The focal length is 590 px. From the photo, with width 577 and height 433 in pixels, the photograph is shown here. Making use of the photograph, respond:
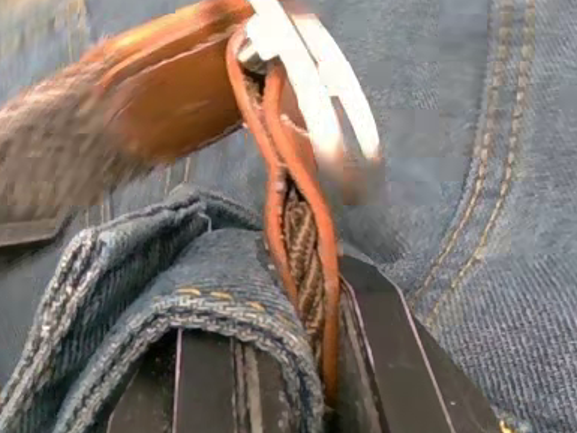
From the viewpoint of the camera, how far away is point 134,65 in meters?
0.09

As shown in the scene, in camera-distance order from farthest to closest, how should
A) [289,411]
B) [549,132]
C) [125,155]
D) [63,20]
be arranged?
[63,20] → [549,132] → [125,155] → [289,411]

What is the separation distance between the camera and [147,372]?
2.58 inches

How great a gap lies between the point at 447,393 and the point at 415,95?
0.11 metres

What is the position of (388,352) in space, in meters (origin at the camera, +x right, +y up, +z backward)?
(0.011, -0.015, -0.067)

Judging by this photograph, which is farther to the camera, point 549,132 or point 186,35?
point 549,132

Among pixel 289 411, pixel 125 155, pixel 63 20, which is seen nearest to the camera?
pixel 289 411

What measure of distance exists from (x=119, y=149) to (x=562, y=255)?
9.7 centimetres

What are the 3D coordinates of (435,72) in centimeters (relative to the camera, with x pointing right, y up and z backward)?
(4.0, 3.9, -16.5)

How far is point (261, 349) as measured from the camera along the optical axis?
0.07m

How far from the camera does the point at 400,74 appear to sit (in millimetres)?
166

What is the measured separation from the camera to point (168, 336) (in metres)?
0.07

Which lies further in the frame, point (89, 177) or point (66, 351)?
point (89, 177)

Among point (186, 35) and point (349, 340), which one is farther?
point (186, 35)

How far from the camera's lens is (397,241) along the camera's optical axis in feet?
0.48

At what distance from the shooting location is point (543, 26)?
6.31 inches

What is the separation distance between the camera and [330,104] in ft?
0.28

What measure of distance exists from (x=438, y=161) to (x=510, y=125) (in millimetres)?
20

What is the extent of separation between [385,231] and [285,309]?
8.5 centimetres

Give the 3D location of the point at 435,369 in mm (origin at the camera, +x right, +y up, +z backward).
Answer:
(16, -17, -67)

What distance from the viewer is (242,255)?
0.270 ft

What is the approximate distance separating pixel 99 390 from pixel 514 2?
5.95 inches
